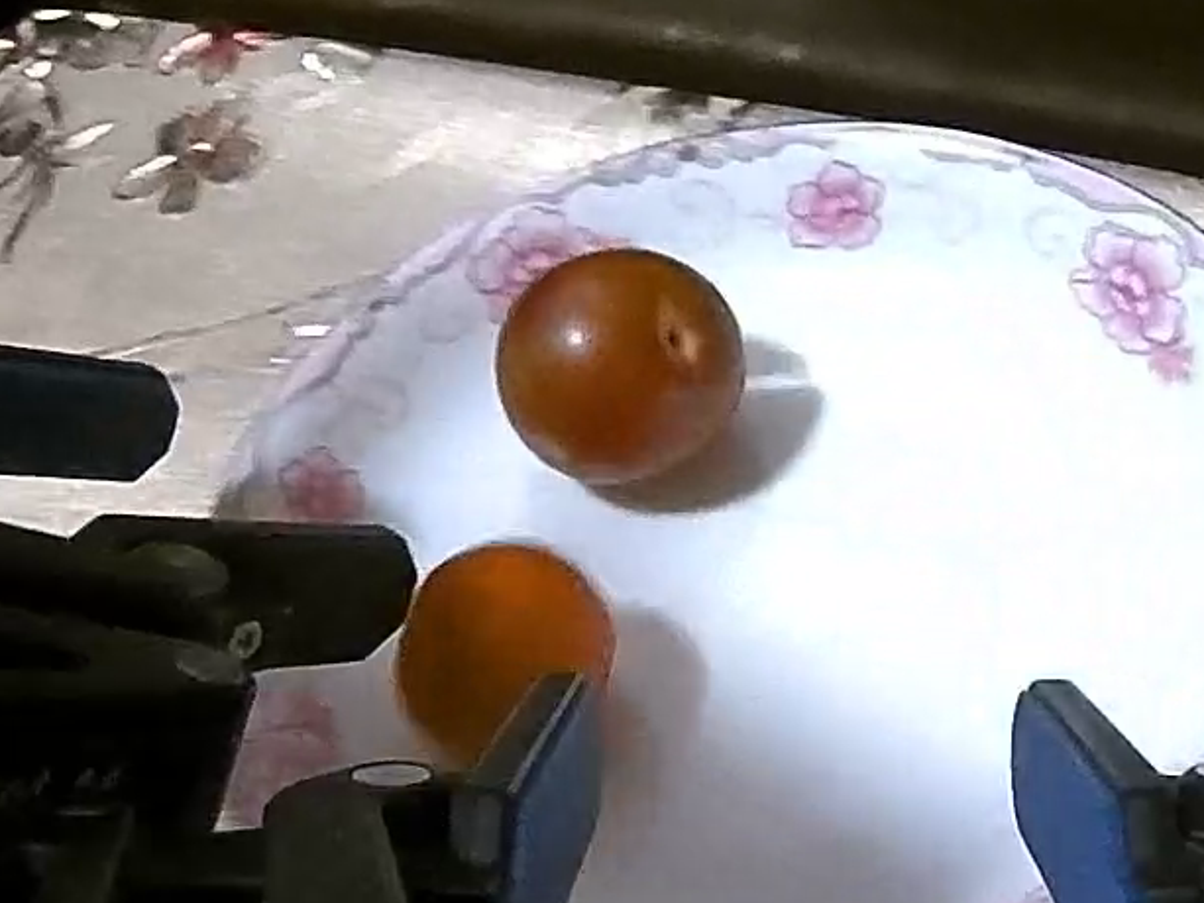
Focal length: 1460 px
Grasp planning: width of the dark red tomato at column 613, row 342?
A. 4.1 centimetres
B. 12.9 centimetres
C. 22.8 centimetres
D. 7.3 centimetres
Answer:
A
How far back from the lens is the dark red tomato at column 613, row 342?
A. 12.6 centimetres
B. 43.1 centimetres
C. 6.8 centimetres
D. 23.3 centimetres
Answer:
D
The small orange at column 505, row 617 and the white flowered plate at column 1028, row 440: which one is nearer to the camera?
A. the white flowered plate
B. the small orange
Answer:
B
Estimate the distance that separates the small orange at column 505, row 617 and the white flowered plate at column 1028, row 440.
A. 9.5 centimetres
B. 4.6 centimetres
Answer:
A
